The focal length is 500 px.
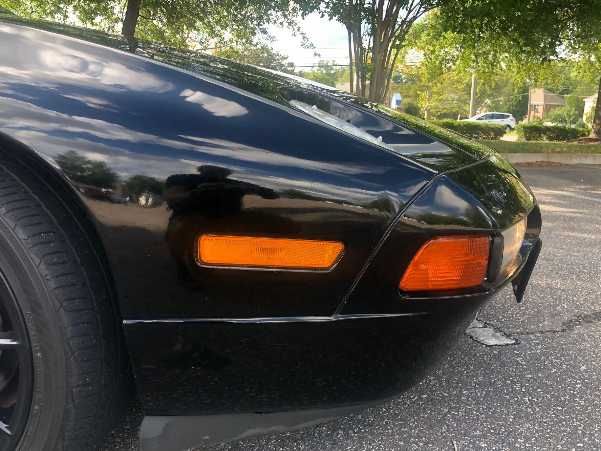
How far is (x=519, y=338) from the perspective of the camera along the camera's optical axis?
7.38 feet

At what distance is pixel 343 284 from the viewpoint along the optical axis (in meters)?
1.16

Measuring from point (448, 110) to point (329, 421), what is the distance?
211 ft

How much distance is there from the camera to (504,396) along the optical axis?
1.78 meters

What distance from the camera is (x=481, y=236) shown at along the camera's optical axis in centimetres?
123

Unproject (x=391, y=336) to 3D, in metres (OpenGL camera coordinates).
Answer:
(0.22, -0.27, -1.24)

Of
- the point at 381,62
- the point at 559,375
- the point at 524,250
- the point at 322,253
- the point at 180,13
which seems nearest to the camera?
the point at 322,253

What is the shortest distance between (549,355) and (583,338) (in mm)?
297

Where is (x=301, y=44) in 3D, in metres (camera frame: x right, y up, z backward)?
(0.02, 5.09, -14.30)

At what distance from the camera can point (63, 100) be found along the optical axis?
1.17 m

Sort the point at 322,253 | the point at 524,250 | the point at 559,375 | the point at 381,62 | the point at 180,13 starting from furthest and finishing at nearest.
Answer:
the point at 180,13
the point at 381,62
the point at 559,375
the point at 524,250
the point at 322,253

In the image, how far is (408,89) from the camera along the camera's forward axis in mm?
59875

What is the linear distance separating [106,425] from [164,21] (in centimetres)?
1623

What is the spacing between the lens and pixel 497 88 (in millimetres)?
71746

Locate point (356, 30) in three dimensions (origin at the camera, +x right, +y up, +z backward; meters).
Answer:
(1.17, 4.07, -10.61)

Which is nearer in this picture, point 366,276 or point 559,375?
point 366,276

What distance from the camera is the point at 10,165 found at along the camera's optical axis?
1.19 m

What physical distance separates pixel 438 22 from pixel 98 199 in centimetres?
1272

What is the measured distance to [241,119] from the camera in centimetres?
119

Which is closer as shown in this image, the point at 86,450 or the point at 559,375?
the point at 86,450

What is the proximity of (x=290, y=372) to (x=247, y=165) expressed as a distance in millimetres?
521

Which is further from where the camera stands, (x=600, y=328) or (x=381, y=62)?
(x=381, y=62)

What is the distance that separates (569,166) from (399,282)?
39.2 ft
